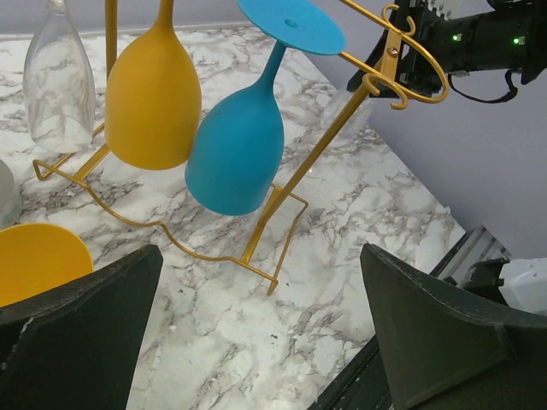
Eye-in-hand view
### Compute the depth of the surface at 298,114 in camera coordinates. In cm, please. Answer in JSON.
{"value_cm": 72.3}

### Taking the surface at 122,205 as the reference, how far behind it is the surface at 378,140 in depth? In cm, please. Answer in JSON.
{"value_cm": 32.9}

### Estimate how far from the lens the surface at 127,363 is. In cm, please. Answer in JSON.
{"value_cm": 11.5}

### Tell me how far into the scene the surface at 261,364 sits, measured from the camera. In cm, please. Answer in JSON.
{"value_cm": 42.1}

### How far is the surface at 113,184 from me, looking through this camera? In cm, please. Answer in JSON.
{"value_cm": 46.9}

